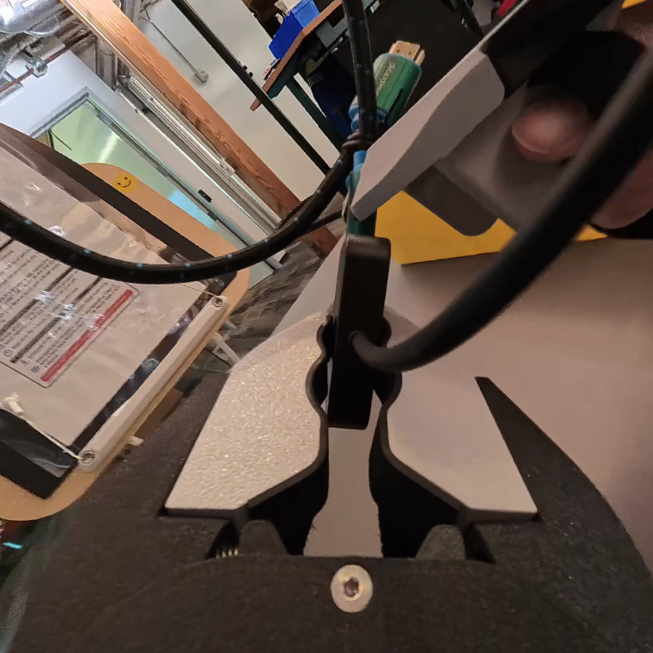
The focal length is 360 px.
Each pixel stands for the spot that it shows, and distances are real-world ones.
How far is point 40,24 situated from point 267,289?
2.571 meters

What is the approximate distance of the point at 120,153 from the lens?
13.105ft

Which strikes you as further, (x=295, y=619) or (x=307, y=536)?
(x=307, y=536)

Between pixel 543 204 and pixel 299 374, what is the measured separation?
2.62 inches

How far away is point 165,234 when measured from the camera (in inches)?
17.29

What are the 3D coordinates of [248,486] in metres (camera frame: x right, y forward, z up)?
(-0.014, 0.067, -0.030)

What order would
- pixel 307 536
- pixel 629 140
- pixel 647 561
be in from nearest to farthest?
pixel 629 140
pixel 647 561
pixel 307 536

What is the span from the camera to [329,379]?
0.119 metres

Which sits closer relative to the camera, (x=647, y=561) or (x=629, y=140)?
(x=629, y=140)

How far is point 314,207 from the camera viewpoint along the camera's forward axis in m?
0.130

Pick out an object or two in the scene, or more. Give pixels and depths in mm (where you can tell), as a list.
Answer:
- braided cable (115, 262)
- flat black switch (358, 327): 111 mm

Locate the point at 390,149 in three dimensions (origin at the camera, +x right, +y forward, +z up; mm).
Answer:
(21, 113, 56)

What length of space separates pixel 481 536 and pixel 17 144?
546mm

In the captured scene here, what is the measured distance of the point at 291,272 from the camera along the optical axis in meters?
4.008

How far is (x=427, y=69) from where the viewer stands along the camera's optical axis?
1.260 meters

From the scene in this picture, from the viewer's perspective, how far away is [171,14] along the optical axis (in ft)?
15.173

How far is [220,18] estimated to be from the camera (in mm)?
4927

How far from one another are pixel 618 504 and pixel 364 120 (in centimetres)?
19.8
